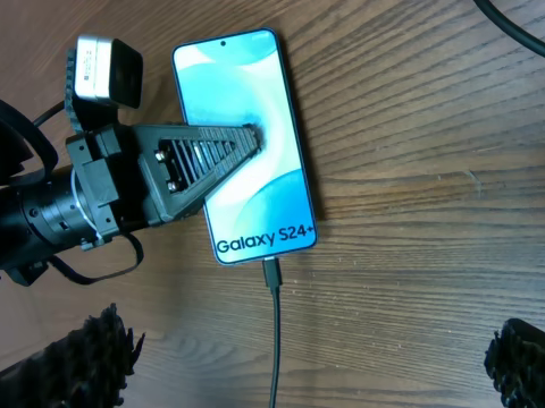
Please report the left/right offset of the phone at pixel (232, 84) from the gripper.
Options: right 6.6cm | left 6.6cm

left 6.6cm

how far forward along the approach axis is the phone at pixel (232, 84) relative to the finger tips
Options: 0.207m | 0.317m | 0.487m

0.207m

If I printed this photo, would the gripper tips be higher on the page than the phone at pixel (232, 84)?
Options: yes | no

no

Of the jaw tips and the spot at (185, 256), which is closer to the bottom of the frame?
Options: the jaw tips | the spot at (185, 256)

the jaw tips

